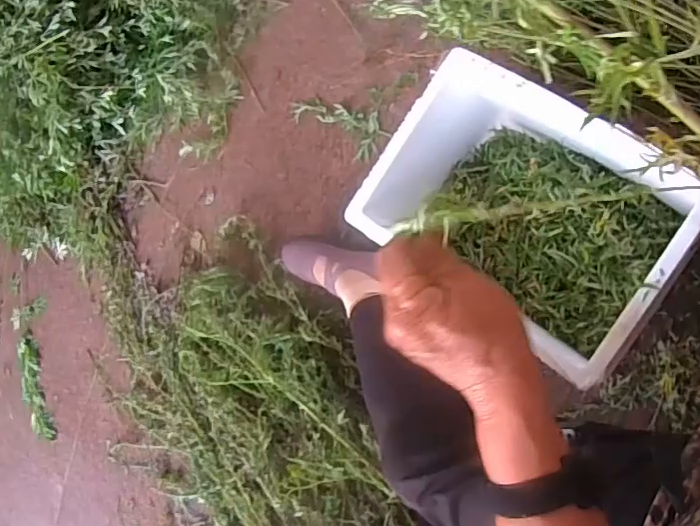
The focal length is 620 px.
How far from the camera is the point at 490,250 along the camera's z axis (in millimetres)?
857

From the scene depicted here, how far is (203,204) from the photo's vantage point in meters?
1.291

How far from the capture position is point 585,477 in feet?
1.509

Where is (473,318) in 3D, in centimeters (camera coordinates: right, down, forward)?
(6.4, 2.8, 31.5)

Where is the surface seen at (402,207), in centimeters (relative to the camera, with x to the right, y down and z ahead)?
(7.6, -8.3, 91.0)

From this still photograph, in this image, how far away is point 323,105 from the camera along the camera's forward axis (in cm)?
116.6

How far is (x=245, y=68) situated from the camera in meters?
1.281

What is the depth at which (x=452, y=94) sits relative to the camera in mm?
826

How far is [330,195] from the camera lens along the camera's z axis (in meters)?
1.121

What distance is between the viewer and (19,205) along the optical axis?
162.6cm

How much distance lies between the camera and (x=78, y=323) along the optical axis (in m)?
1.463
